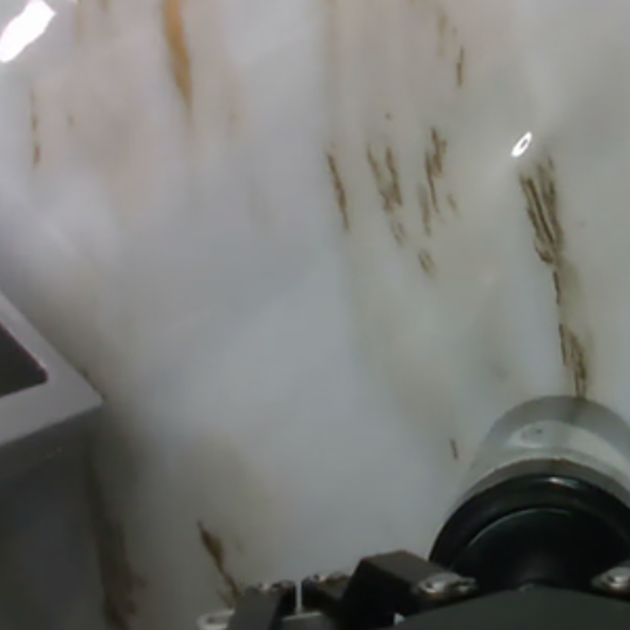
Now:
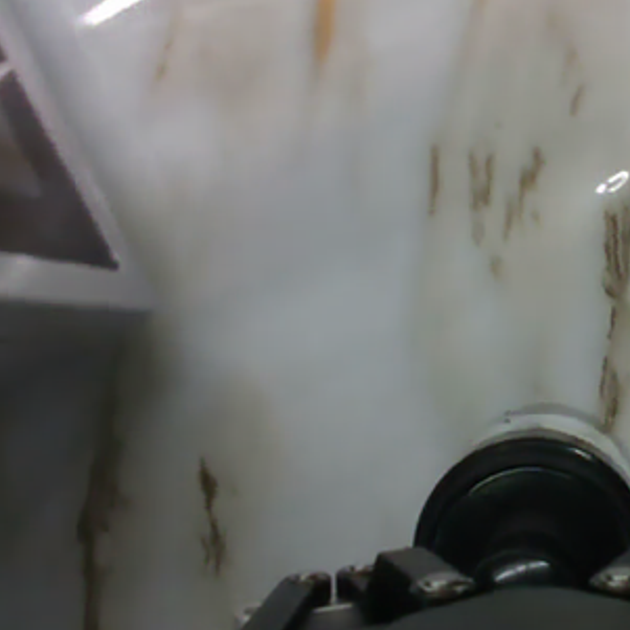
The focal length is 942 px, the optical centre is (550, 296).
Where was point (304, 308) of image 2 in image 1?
[251, 353]
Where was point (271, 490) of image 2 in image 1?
[274, 534]
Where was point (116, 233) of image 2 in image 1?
[35, 338]
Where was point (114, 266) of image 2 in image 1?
[42, 378]
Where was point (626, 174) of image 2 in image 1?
[530, 134]
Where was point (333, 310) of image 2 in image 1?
[280, 347]
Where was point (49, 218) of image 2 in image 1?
out of view
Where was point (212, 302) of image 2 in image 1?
[160, 370]
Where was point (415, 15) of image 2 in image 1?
[269, 23]
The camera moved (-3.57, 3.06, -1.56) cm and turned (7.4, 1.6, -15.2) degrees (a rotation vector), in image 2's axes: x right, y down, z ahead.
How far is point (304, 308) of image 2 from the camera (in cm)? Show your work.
In image 1: (251, 353)
Lens distortion: small
Corrected for the turn = (251, 353) rotated by (-7.4, -1.6, 15.2) degrees = (198, 390)
Disparity in x = 198 − 304 = -106 px
Pixels from centre = 198 − 550 = -352 px
Depth = (focal length × move right − pixels from centre × move ahead) ÷ disparity = (942 × (-3.57) − (-352) × (-1.56)) ÷ (-106) = (-3362.94 − 549.12) ÷ (-106) = -3912.06 ÷ (-106) = 36.9 cm
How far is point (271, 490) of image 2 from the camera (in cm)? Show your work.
In image 1: (274, 534)
Lens distortion: small
Corrected for the turn = (274, 534) rotated by (-7.4, -1.6, 15.2) degrees = (163, 580)
Disparity in x = 163 − 271 = -108 px
Pixels from centre = 163 − 550 = -387 px
Depth = (focal length × move right − pixels from centre × move ahead) ÷ disparity = (942 × (-3.57) − (-387) × (-1.56)) ÷ (-108) = (-3362.94 − 603.72) ÷ (-108) = -3966.66 ÷ (-108) = 36.7 cm
